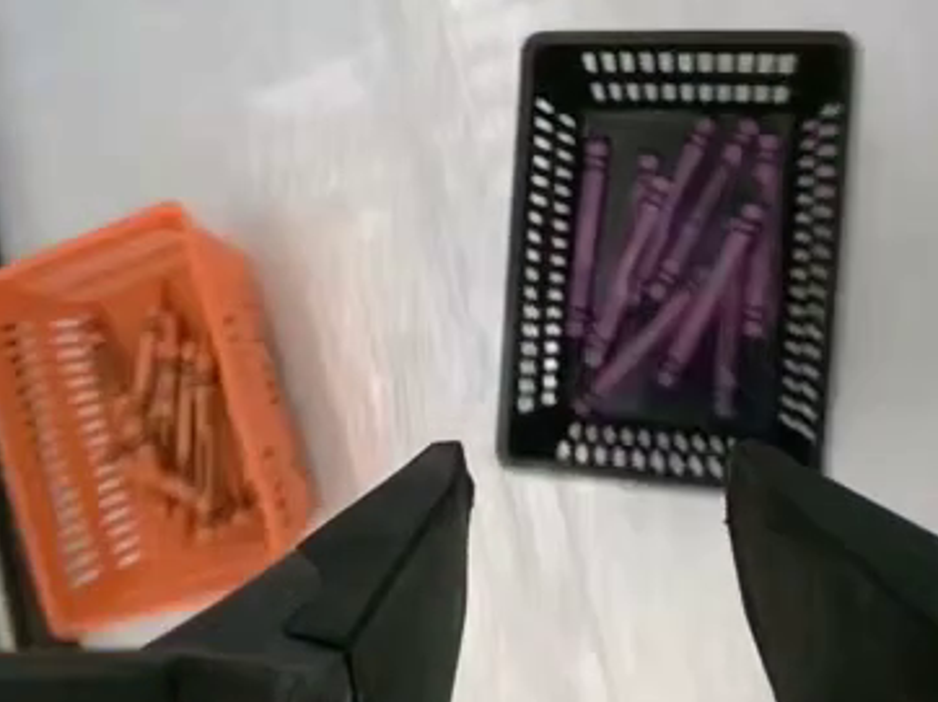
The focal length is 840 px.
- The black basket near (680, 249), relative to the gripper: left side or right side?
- Right.
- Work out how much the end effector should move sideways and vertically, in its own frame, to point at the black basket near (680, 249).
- Right by 5.2 centimeters, then down by 2.5 centimeters.
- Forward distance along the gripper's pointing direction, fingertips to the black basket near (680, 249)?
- Roughly 22.9 centimeters.
